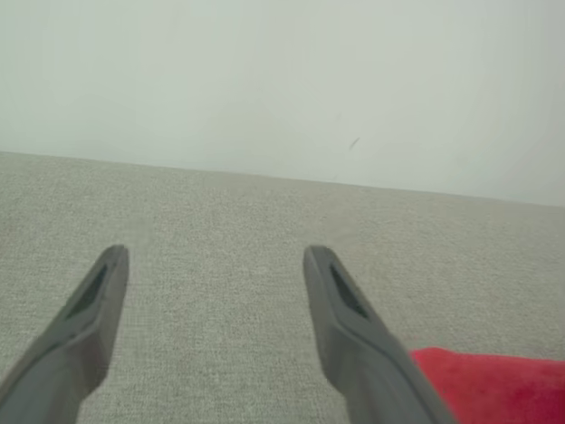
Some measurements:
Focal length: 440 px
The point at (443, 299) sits 31.3 centimeters from the camera.
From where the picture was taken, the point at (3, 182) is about 32.8 centimeters away.
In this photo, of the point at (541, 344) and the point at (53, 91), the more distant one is the point at (53, 91).
